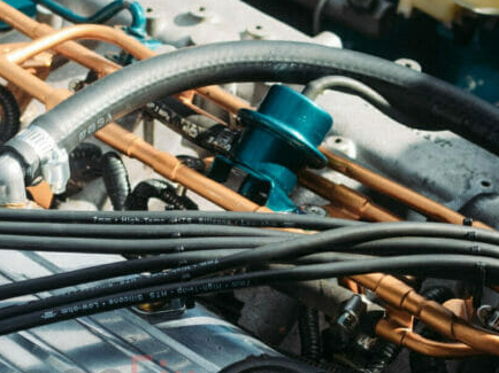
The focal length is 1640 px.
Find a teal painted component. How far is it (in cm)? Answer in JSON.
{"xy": [276, 146], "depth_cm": 89.1}
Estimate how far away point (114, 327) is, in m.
0.816
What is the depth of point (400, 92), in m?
0.928
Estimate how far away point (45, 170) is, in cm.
83.9
